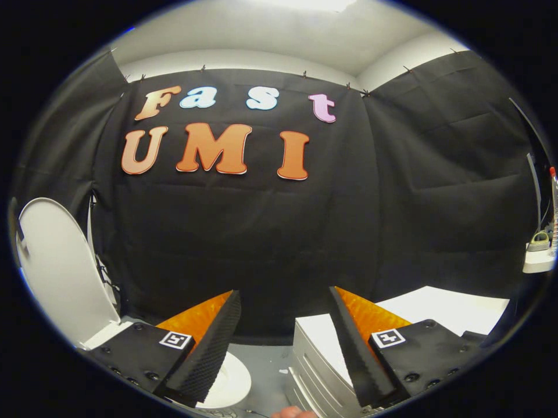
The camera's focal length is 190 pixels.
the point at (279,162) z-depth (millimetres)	1023
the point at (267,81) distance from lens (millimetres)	1067
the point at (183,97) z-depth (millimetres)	967
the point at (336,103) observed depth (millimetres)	1136
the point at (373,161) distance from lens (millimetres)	1135
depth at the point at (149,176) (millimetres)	915
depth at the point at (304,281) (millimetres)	1027
